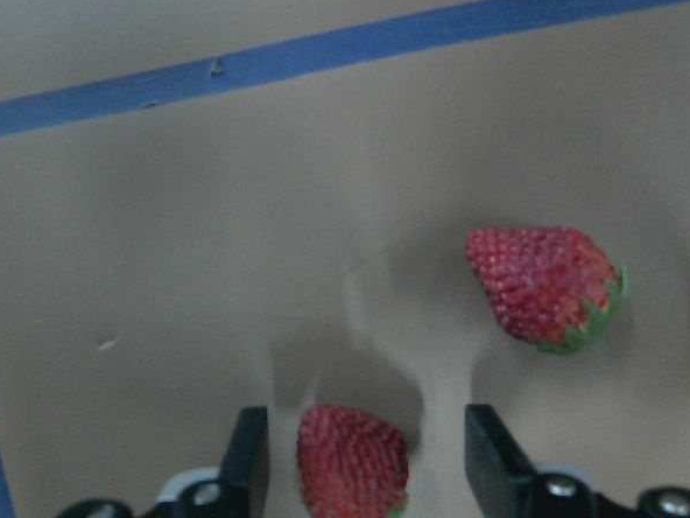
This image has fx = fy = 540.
<question>From the wrist camera view, how far is the strawberry near column 554, row 289 from the fingertips in centimeters? Format: JSON</question>
<answer>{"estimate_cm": 7.2}</answer>
